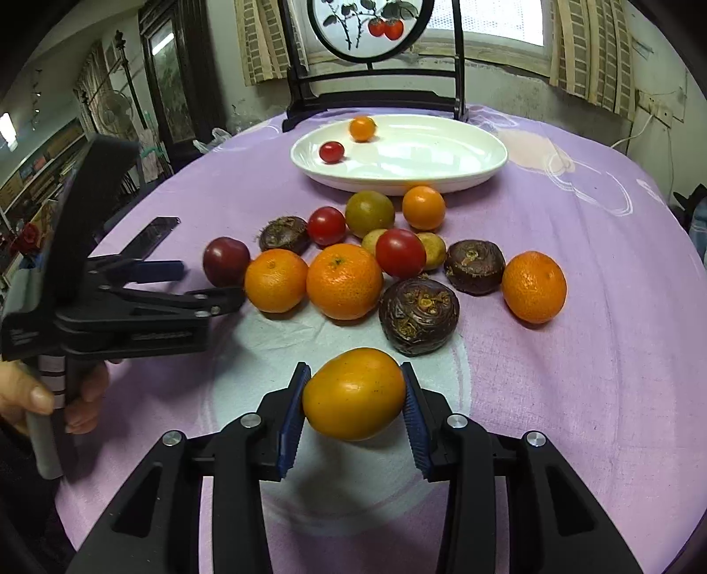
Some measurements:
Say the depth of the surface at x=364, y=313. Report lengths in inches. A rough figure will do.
It's about 6 in away.
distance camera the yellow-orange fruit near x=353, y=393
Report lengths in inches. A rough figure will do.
Approximately 4 in.
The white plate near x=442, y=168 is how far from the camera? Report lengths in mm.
The white plate near x=442, y=168 sits about 269 mm away.
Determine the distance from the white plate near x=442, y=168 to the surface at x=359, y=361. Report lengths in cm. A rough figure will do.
I'd say 26 cm.
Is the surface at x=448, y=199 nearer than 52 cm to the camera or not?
Yes
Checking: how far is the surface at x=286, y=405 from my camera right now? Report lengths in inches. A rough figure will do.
Its depth is about 3 in.
